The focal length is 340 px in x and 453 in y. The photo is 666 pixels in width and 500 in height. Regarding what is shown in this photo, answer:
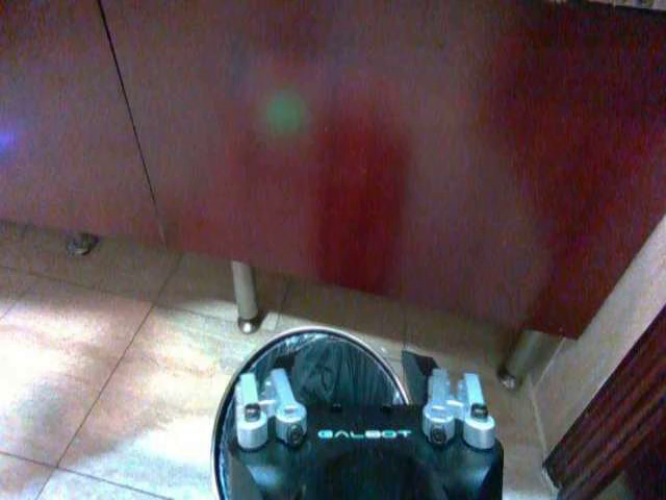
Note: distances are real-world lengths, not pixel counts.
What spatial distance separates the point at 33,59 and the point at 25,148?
0.479ft

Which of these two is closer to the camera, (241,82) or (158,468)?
(241,82)

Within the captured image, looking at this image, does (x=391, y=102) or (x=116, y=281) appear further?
(x=116, y=281)

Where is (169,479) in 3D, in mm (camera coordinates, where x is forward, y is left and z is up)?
(594, 295, -291)

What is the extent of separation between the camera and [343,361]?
1.688 feet

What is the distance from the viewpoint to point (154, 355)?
73.7 centimetres

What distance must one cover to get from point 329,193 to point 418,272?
186 mm

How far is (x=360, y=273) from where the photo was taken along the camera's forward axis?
60.4 cm

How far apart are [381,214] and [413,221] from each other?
0.168 ft

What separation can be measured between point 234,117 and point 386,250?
28.4 cm

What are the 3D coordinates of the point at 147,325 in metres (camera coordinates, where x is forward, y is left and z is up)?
(0.781, 0.438, -0.116)

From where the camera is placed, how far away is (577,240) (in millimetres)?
504

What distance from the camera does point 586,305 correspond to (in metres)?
0.558

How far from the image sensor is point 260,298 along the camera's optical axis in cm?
85.5

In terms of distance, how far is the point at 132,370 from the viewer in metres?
0.713

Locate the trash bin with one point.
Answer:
(274,355)

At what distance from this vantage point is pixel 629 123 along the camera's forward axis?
413 millimetres

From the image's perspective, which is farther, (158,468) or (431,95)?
(158,468)
